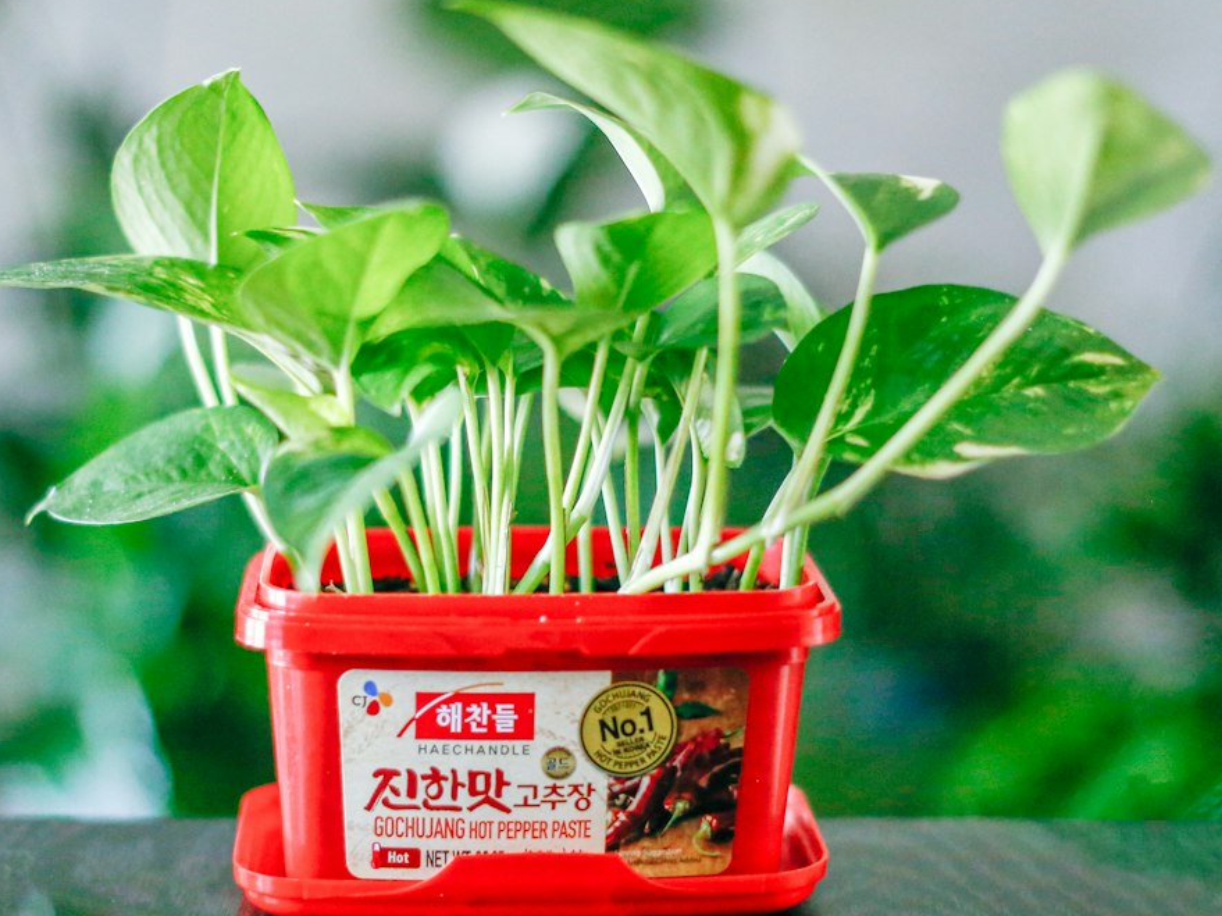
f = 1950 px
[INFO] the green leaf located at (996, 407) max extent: 0.083 meters
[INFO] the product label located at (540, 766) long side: 0.089 meters
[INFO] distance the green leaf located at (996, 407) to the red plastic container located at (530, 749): 0.129 meters
